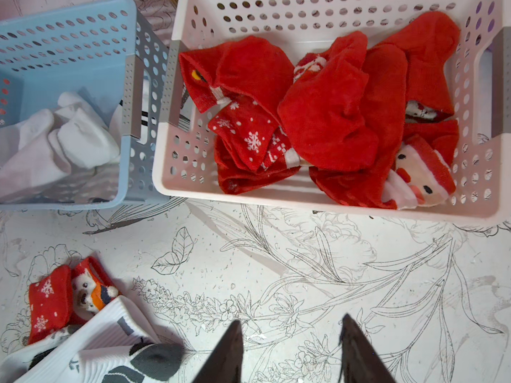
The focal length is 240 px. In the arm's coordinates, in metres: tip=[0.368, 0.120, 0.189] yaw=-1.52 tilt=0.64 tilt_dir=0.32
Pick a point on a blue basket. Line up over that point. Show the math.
Blue basket: pixel (90, 49)
Where the gripper would land: (323, 272)
Offset right in the image ≈ -0.307 m
Offset up in the image ≈ 0.265 m
Image right, in the arm's axes = (cos(yaw), sin(yaw)) = (cos(-1.52), sin(-1.52)) = (0.051, -0.999)
Image up, in the arm's axes = (-sin(yaw), cos(yaw)) = (0.999, 0.051)
Move = offset right * image right + offset up * image up = -0.307 * (0.051, -0.999) + 0.265 * (0.999, 0.051) = (0.249, 0.320) m
Target = tip + move = (0.368, 0.120) + (0.249, 0.320) = (0.617, 0.440) m
Length of the move = sqrt(0.249^2 + 0.320^2) = 0.405 m
Already lined up (within 0.02 m)? 0.405 >= 0.02, so no
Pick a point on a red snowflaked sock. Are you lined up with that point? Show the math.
Red snowflaked sock: pixel (332, 137)
Where the gripper would land: (323, 272)
Offset right in the image ≈ 0.014 m
Offset up in the image ≈ 0.112 m
Image right, in the arm's axes = (cos(yaw), sin(yaw)) = (cos(-1.52), sin(-1.52)) = (0.051, -0.999)
Image up, in the arm's axes = (-sin(yaw), cos(yaw)) = (0.999, 0.051)
Move = offset right * image right + offset up * image up = 0.014 * (0.051, -0.999) + 0.112 * (0.999, 0.051) = (0.113, -0.008) m
Target = tip + move = (0.368, 0.120) + (0.113, -0.008) = (0.481, 0.112) m
Length of the move = sqrt(0.113^2 + (-0.008)^2) = 0.113 m
Lined up (within 0.02 m)? 0.113 >= 0.02, so no
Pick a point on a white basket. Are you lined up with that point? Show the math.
White basket: pixel (299, 19)
Where the gripper would land: (323, 272)
Offset right in the image ≈ -0.022 m
Offset up in the image ≈ 0.259 m
Image right, in the arm's axes = (cos(yaw), sin(yaw)) = (cos(-1.52), sin(-1.52)) = (0.051, -0.999)
Image up, in the arm's axes = (-sin(yaw), cos(yaw)) = (0.999, 0.051)
Move = offset right * image right + offset up * image up = -0.022 * (0.051, -0.999) + 0.259 * (0.999, 0.051) = (0.258, 0.035) m
Target = tip + move = (0.368, 0.120) + (0.258, 0.035) = (0.626, 0.155) m
Length of the move = sqrt(0.258^2 + 0.035^2) = 0.260 m
Lined up (within 0.02 m)? 0.260 >= 0.02, so no
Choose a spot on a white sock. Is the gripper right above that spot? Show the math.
White sock: pixel (118, 327)
Where the gripper would land: (323, 272)
Offset right in the image ≈ -0.243 m
Offset up in the image ≈ -0.066 m
Image right, in the arm's axes = (cos(yaw), sin(yaw)) = (cos(-1.52), sin(-1.52)) = (0.051, -0.999)
Image up, in the arm's axes = (-sin(yaw), cos(yaw)) = (0.999, 0.051)
Move = offset right * image right + offset up * image up = -0.243 * (0.051, -0.999) + (-0.066) * (0.999, 0.051) = (-0.078, 0.239) m
Target = tip + move = (0.368, 0.120) + (-0.078, 0.239) = (0.290, 0.359) m
Length of the move = sqrt((-0.078)^2 + 0.239^2) = 0.251 m
Lined up (within 0.02 m)? 0.251 >= 0.02, so no
